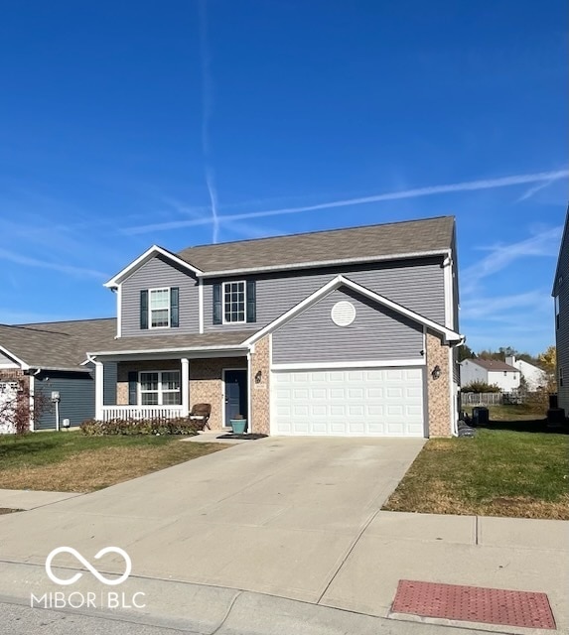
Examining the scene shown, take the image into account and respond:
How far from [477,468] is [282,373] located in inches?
342

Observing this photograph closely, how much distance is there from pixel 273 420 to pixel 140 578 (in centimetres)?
1344

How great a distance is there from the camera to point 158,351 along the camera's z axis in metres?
21.8

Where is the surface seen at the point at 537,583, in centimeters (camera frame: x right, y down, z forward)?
(235, 247, 568)

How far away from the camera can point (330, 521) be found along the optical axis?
8.17 m

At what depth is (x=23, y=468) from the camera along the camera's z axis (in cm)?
1362

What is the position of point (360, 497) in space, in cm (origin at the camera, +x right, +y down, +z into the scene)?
(120, 282, 958)

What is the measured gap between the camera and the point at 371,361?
18.3 m

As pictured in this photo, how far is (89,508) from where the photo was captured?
940 cm

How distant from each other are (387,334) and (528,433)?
623cm

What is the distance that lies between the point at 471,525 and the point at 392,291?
14.0 m

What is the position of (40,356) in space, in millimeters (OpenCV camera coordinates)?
(-10110, 1623, 25359)

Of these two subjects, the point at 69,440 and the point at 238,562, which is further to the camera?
the point at 69,440

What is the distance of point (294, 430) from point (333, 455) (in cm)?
493

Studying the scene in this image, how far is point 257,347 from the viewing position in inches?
781

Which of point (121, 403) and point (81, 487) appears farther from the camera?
point (121, 403)

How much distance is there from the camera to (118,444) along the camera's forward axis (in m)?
18.0

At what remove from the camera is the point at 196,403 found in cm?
2258

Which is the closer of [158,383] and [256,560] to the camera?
[256,560]

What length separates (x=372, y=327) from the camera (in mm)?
18422

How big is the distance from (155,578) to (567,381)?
2384 centimetres

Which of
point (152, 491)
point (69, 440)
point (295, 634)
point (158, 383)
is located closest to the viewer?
point (295, 634)

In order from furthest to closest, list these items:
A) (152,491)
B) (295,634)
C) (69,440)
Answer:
(69,440)
(152,491)
(295,634)
